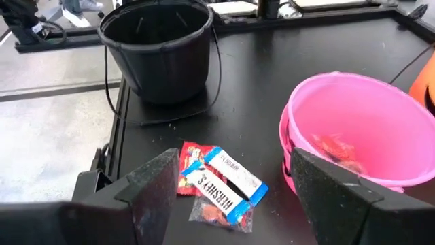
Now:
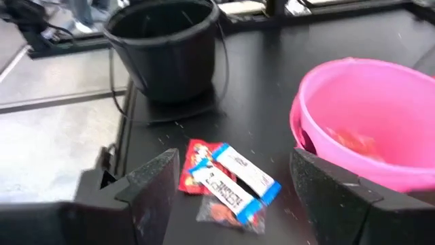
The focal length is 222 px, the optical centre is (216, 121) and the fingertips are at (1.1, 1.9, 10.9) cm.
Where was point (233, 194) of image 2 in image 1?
[223, 196]
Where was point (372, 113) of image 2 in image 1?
[353, 123]
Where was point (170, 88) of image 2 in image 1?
[164, 91]
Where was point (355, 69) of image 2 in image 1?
[339, 81]
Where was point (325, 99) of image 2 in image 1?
[311, 107]
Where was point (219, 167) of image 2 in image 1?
[211, 169]
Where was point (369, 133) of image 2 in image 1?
[350, 141]
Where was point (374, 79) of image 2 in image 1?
[356, 92]
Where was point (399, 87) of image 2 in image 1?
[378, 101]
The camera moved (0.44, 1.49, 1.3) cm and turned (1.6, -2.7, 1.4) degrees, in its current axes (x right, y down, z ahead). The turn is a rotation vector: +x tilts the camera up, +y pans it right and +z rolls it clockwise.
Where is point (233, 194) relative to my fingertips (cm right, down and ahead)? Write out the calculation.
Same point in image 1: (223, 196)
Lens distortion: small
With the camera's turn undone = (223, 196) rotated by (-1.6, 2.7, -1.4) degrees = (236, 203)
Shift in y = 203 − 194 = 9 px, too small to triangulate
Depth by eye ≈ 25.8 cm
Right of the camera = (x − centre x) × depth ÷ focal length = (233 − 216) × 25.8 ÷ 222 = 2.0 cm
Down from the camera = (y − centre y) × depth ÷ focal length = (194 − 121) × 25.8 ÷ 222 = 8.5 cm
From the fingertips = (right, down, depth) − fingertips = (2.0, 8.5, 25.8) − (1.1, 1.9, 10.9) = (0.9, 6.6, 14.9) cm
Between the fingers? no
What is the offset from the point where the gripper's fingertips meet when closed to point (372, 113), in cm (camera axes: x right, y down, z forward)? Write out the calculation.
Same point in image 1: (353, 123)
Lens distortion: small, but there's too little parallax to triangulate reliably
Depth by eye ≈ 27.5 cm
Right of the camera ≈ 19.5 cm
Down from the camera ≈ -0.9 cm
From the fingertips = (right, down, depth) − fingertips = (19.5, -0.9, 27.5) − (1.1, 1.9, 10.9) = (18.4, -2.8, 16.6) cm
Between the fingers? no
